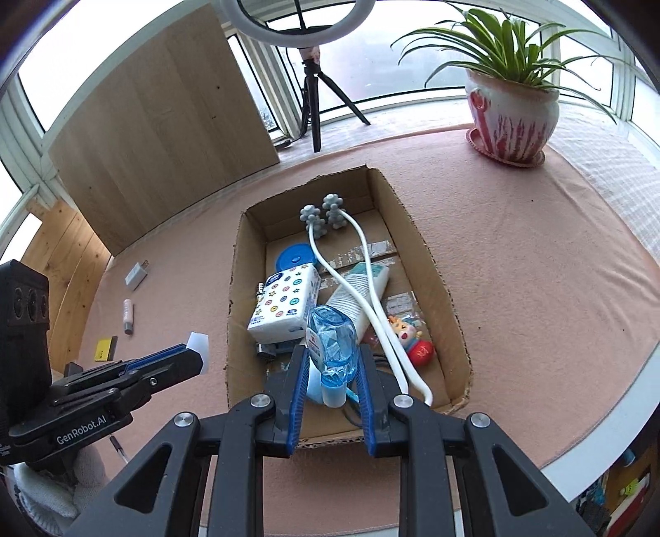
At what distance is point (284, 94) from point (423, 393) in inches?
23.74

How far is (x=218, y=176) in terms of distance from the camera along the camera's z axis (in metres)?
0.465

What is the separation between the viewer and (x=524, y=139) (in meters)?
0.240

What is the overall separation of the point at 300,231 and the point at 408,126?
345 millimetres

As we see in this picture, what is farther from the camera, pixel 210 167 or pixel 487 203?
pixel 210 167

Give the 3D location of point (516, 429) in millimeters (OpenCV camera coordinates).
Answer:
(151, 117, 141)

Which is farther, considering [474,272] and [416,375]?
[474,272]

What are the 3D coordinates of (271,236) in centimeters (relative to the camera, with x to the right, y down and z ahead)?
(-7.8, -6.4, 32.0)

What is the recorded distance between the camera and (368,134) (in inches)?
17.65

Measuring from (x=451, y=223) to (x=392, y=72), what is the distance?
521mm

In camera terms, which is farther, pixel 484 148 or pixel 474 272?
pixel 484 148

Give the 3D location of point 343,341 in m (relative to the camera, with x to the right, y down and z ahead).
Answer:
(0.005, 0.022, 0.100)

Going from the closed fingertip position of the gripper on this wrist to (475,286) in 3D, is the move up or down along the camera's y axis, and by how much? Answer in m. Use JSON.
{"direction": "up", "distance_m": 0.036}

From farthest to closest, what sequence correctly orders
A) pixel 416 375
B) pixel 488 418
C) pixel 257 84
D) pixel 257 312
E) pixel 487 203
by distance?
1. pixel 257 84
2. pixel 487 203
3. pixel 257 312
4. pixel 416 375
5. pixel 488 418

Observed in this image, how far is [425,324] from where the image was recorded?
0.209 metres

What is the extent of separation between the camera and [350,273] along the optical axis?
245 mm

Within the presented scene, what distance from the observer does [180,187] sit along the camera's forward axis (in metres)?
0.459

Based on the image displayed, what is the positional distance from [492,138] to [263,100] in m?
0.491

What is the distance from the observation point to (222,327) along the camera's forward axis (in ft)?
0.917

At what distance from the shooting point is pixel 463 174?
0.310m

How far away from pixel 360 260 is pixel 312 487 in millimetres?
226

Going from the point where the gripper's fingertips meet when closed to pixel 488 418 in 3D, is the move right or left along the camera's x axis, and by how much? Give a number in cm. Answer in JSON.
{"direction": "right", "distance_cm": 4.8}

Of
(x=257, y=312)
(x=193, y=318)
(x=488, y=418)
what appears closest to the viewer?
(x=488, y=418)

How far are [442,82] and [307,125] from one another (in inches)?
16.66

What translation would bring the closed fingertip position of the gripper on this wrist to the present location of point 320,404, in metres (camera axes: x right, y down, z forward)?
(-0.011, 0.063, 0.069)

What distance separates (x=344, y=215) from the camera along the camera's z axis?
0.870 ft

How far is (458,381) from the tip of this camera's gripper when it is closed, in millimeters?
93
